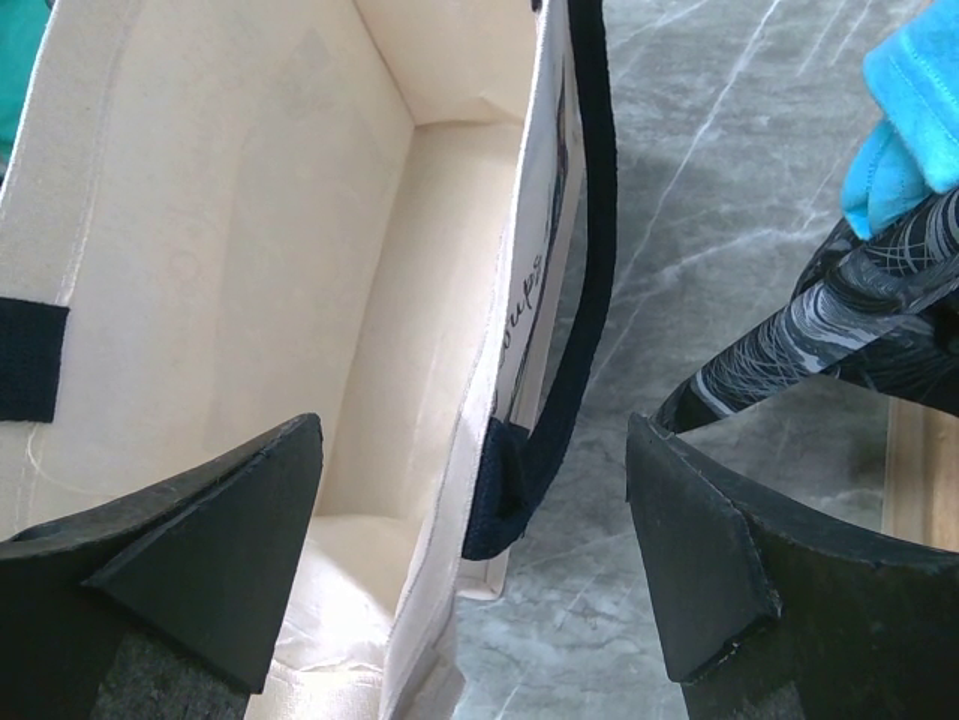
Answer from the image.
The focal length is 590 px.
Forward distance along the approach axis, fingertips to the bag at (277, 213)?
0.18 m
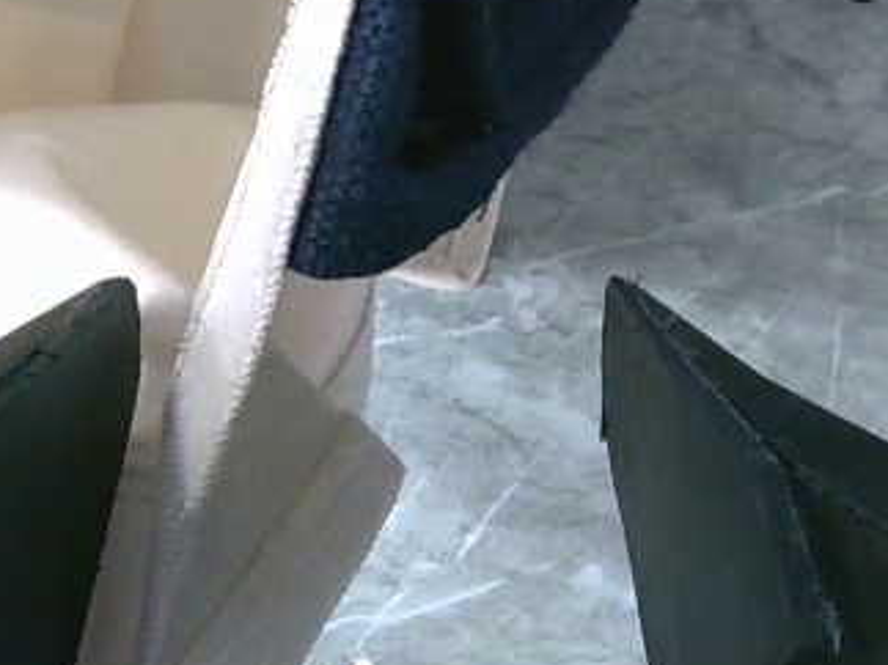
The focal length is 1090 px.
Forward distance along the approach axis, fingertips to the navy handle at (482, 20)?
0.02 m
